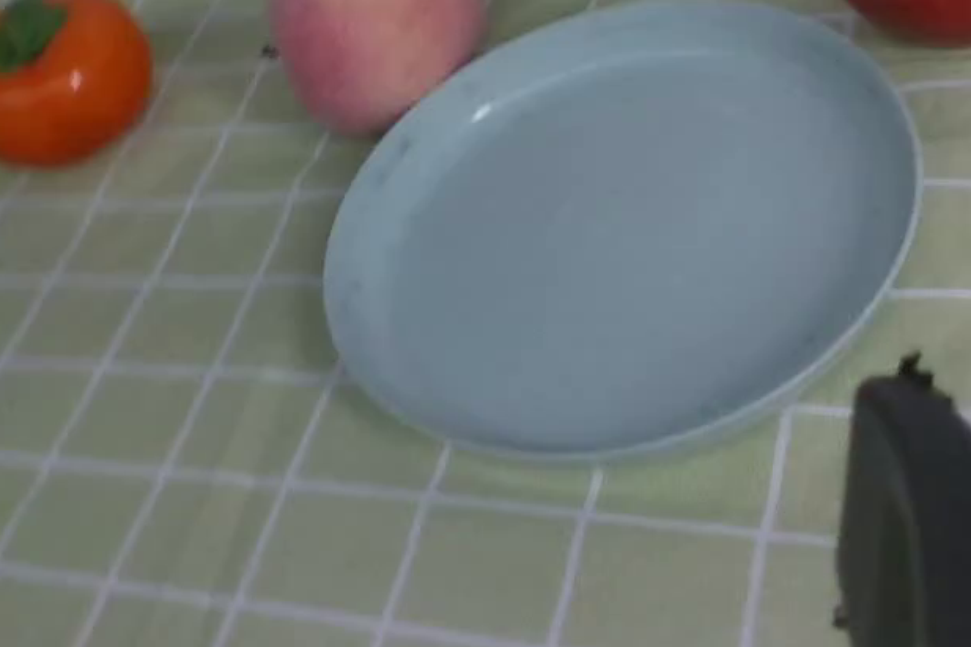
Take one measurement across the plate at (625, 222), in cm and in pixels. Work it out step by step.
Actual size ≈ 18.6 cm
Opposite edges: (324, 288), (920, 175)
Apparent size = √((920 - 324)² + (288 - 175)²) = 607 px
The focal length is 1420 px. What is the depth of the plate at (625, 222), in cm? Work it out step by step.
Distance = focal length · actual size / apparent size = 1420 · 18.6 / 607 = 43.5 cm
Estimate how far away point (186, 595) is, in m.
0.420
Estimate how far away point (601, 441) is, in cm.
39.8
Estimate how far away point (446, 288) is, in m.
0.462
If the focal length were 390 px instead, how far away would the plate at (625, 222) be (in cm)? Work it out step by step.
Distance = focal length · actual size / apparent size = 390 · 18.6 / 607 = 12.0 cm
